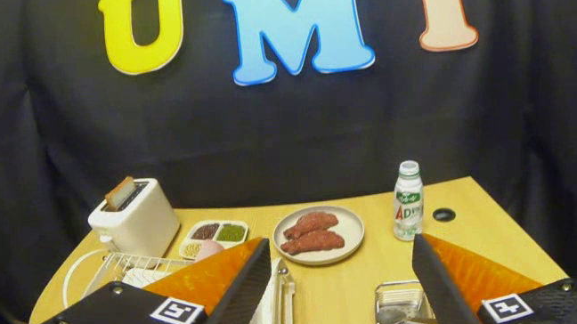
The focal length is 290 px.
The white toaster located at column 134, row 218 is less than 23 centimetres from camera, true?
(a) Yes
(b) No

b

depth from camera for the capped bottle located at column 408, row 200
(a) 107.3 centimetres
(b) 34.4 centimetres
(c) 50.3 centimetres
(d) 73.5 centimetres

c

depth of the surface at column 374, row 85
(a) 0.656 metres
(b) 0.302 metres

a

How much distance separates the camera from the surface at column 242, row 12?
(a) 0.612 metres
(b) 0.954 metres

a

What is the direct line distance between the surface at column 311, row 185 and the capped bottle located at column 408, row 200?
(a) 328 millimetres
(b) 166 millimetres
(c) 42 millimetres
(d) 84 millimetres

a

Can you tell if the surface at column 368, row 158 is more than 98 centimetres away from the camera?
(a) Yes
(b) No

b

